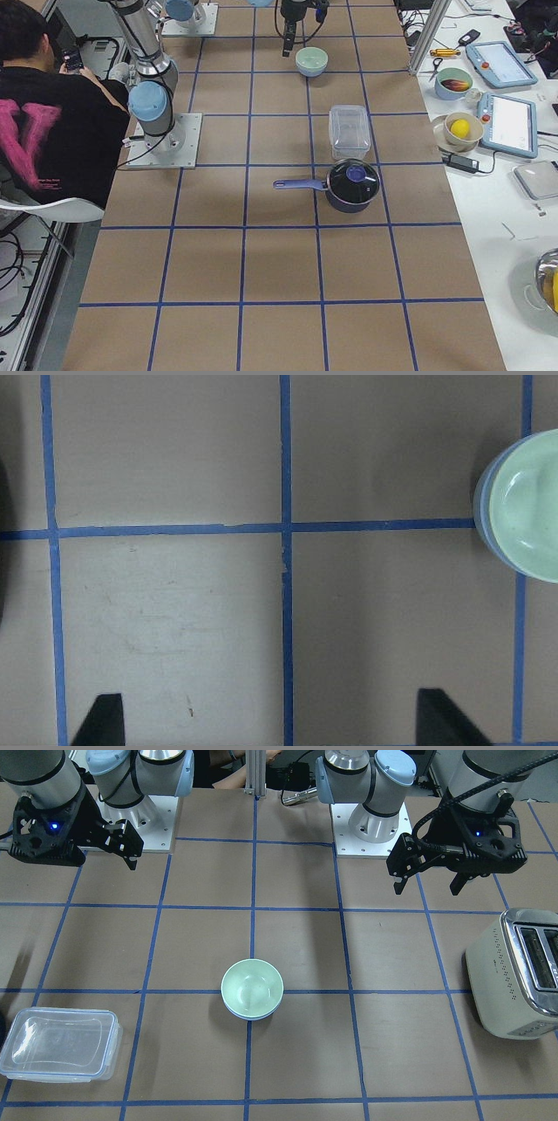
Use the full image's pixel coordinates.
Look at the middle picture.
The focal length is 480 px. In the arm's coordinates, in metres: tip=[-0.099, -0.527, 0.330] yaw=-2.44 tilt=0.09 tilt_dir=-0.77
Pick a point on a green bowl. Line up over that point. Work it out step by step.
Green bowl: pixel (530, 502)
Spot straight below the gripper: (248, 577)
Error right in the picture ≈ 0.282 m
Error up in the picture ≈ 0.069 m
Picture right, in the arm's axes = (cos(yaw), sin(yaw)) = (cos(-2.44), sin(-2.44)) = (-0.764, -0.645)
Picture up, in the arm's axes = (-sin(yaw), cos(yaw)) = (0.645, -0.764)
Move = error right · picture right + error up · picture up = 0.282 · (-0.764, -0.645) + 0.069 · (0.645, -0.764) = (-0.171, -0.235) m
New position = tip + move = (-0.099, -0.527) + (-0.171, -0.235) = (-0.270, -0.762) m
Distance to move = √((-0.171)² + (-0.235)²) = 0.291 m
Already lined up (within 0.02 m)? 0.291 ≥ 0.02, so no
